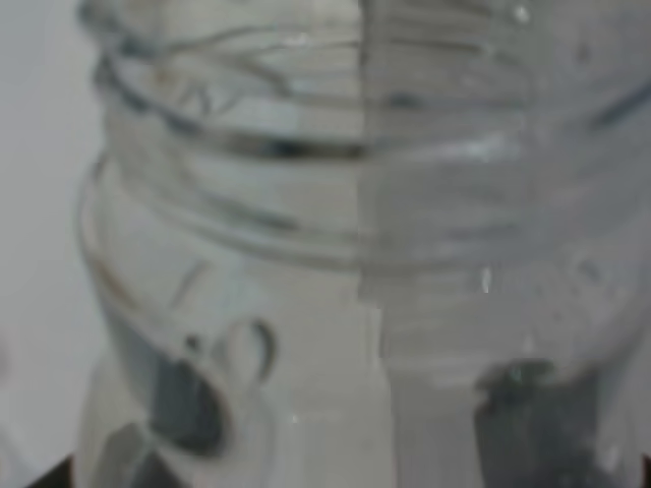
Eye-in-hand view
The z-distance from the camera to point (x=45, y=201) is 253 mm.
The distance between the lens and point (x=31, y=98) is 258 mm.
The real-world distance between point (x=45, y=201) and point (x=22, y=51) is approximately 62 mm.
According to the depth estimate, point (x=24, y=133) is 253 mm from the camera.
